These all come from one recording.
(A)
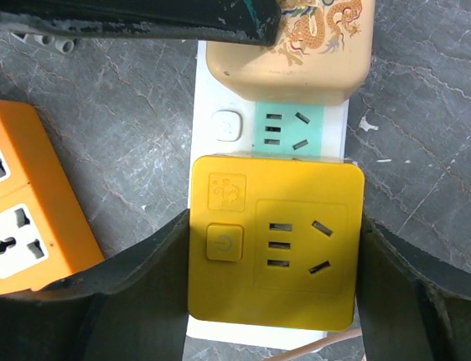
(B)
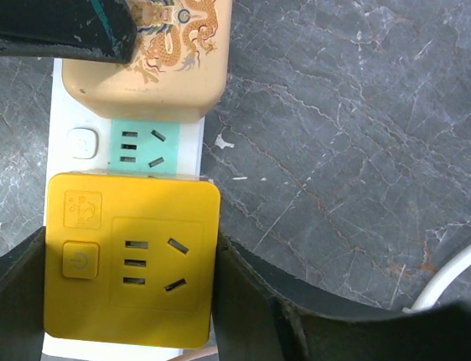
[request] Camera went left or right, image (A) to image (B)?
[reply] Right.
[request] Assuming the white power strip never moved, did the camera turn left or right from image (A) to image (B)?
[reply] Right.
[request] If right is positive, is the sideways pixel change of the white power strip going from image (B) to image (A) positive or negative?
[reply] Positive.
